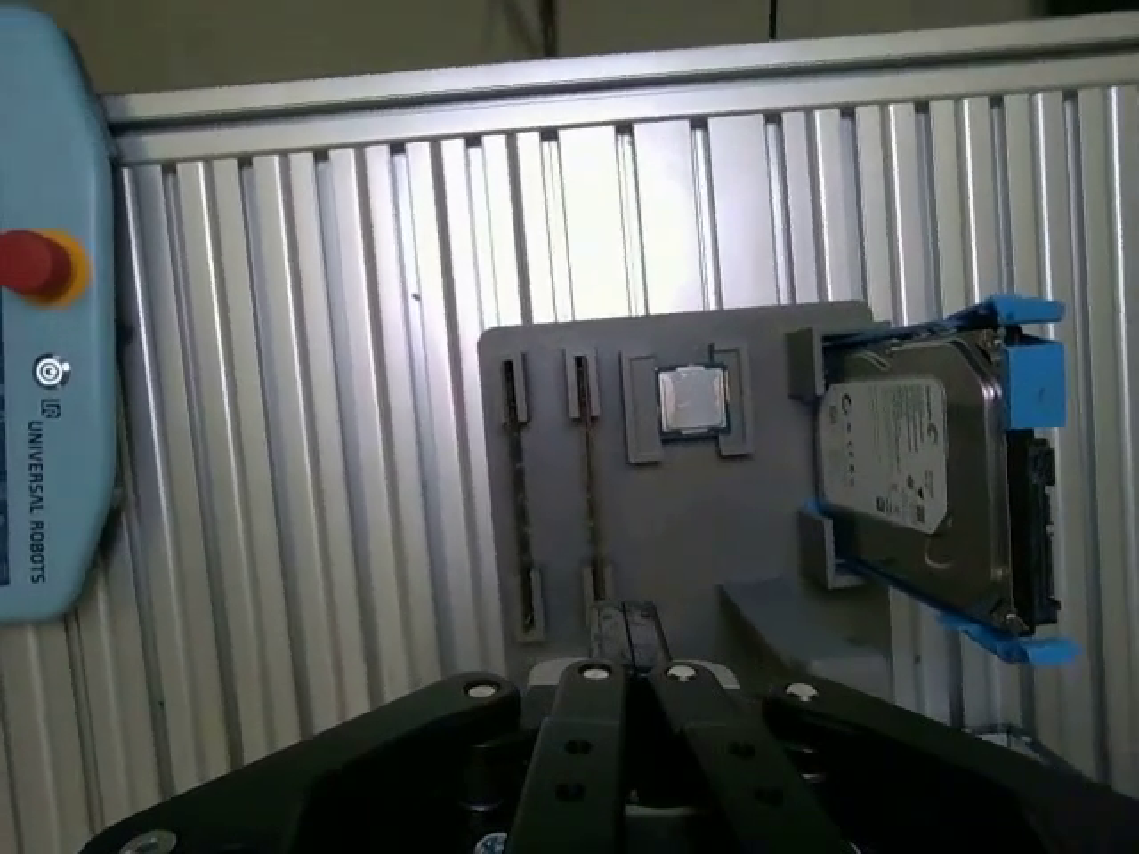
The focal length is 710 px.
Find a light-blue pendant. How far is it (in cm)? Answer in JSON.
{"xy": [45, 356], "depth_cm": 33.3}
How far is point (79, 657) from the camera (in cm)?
38.2
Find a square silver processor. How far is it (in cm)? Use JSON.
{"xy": [693, 401], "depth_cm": 35.4}
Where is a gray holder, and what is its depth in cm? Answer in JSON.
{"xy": [712, 516], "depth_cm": 36.8}
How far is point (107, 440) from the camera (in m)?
0.342
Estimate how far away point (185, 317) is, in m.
0.370
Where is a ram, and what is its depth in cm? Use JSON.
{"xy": [588, 500], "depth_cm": 36.4}
